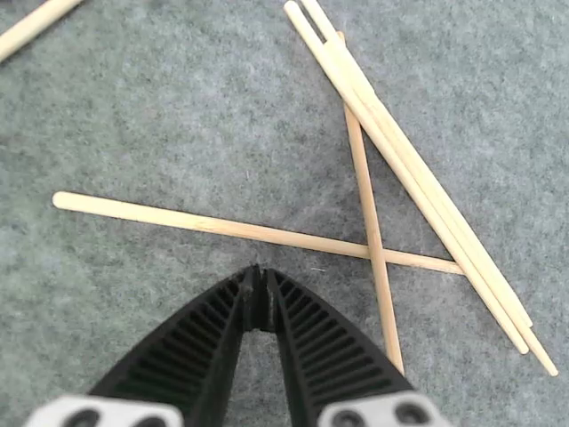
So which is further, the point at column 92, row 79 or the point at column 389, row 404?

The point at column 92, row 79.

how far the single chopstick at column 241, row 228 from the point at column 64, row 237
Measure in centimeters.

About 5.9 centimeters.

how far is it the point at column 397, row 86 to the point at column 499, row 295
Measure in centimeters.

About 11.2 centimeters.

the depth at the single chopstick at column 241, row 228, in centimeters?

About 15.3 centimeters.

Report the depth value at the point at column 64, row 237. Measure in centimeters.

About 13.3 centimeters.

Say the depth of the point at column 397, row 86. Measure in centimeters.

About 19.8 centimeters.

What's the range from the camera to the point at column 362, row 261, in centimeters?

About 17.2 centimeters.

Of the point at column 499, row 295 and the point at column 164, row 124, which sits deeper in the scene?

The point at column 499, row 295.

